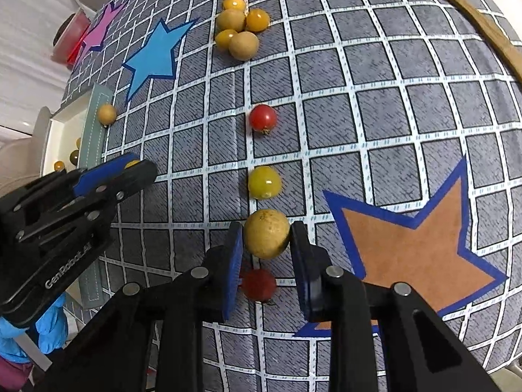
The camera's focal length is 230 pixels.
Operator: Test: the yellow tomato at [264, 181] width greater than 4 cm? Yes or no?
Robot: No
Operator: Give me the range from the camera to the red tomato at [262, 117]. (in centimetres) Tell me briefly.
Robot: About 15.1 cm from the camera.
Operator: From the tan longan at [266, 233], how far is the red tomato at [262, 117]? (in centimetres) Tell me briefly.
Robot: The distance is about 7.8 cm.
Operator: farther from camera: the yellow tomato at [264, 181] or the tan longan? Tell me briefly.
Robot: It's the yellow tomato.
